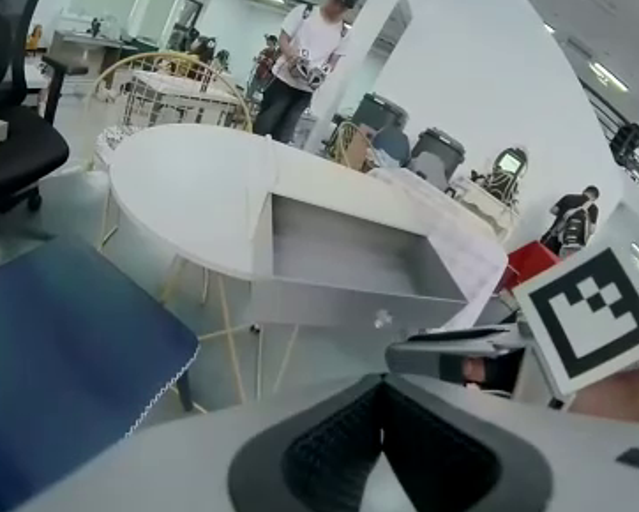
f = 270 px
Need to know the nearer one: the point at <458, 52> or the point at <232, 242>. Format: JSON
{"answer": "point at <232, 242>"}
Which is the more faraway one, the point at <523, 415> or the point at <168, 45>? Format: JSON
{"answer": "point at <168, 45>"}
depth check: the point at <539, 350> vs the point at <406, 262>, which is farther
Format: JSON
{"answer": "point at <406, 262>"}
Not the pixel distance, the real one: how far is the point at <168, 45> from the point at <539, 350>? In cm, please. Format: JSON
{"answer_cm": 777.6}
